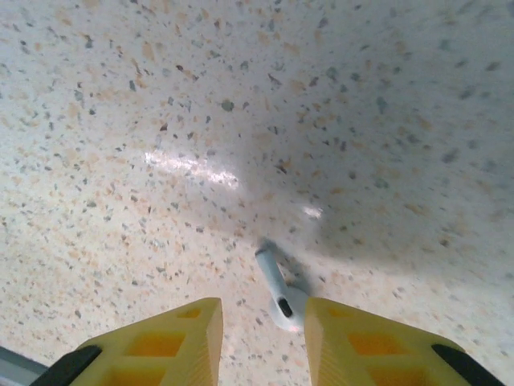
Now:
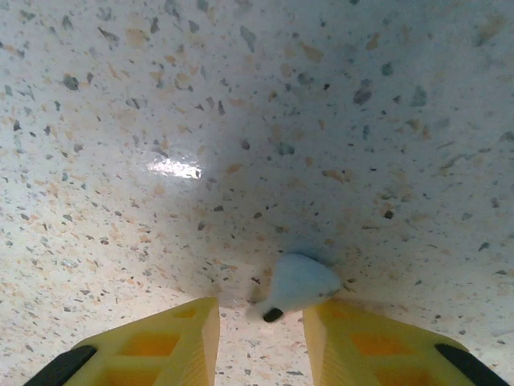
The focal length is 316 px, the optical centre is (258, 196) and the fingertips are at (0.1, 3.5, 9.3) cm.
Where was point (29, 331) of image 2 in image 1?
[86, 298]
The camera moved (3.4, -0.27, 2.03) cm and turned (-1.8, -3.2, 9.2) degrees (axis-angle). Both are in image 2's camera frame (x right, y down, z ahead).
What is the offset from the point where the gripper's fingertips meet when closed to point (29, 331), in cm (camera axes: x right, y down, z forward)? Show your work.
In image 1: (86, 298)
Lens distortion: small
Corrected for the turn = (86, 298) rotated by (1.8, 3.2, -9.2) degrees = (127, 308)
Disparity in x = 127 - 29 = 98 px
Pixels from centre = 127 - 258 = -131 px
Depth = (focal length * move right - pixels from centre * move ahead) / disparity = (316 * 3.4 - (-131) * 2.03) / 98 = (1074.4 - (-265.93)) / 98 = 1340.33 / 98 = 13.7 cm
Right of the camera: about -10.1 cm
Down from the camera: about 6.0 cm
Offset = (right, down, depth) - fingertips = (-10.1, 6.0, 13.7) - (0.1, 3.5, 9.3) = (-10.2, 2.5, 4.4) cm
Is that point where the fingertips would close? no
